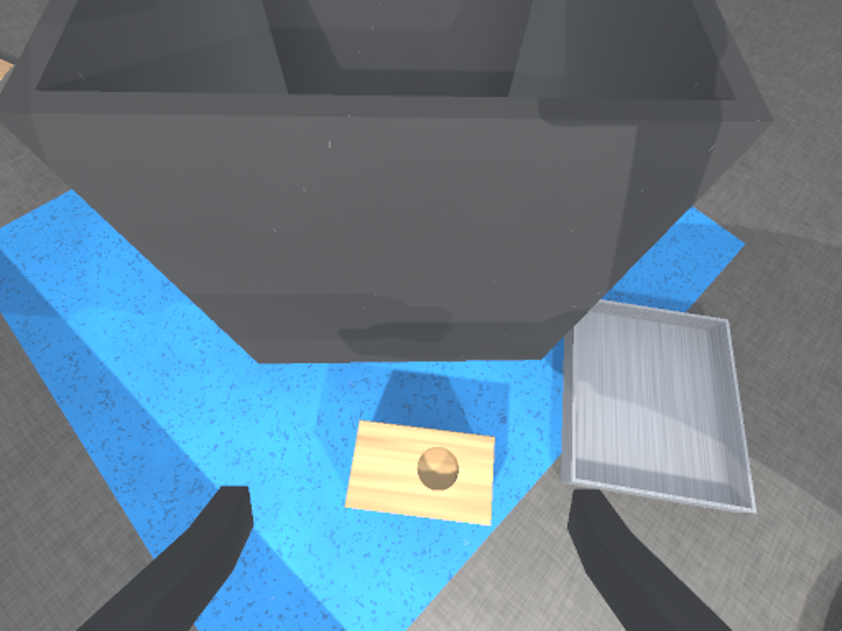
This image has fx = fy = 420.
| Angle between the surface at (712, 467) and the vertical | 90° |
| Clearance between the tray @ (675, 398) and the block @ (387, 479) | 0.050 m |
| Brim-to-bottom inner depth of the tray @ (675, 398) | 0.016 m |
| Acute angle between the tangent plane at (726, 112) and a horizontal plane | 1° |
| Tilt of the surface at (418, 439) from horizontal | 1° |
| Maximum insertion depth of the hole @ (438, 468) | 0.010 m |
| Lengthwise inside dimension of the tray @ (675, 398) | 0.114 m |
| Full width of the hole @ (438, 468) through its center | 0.021 m |
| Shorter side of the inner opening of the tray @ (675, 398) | 0.099 m |
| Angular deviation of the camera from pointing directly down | 24° |
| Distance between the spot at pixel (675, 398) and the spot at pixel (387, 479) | 0.196 m |
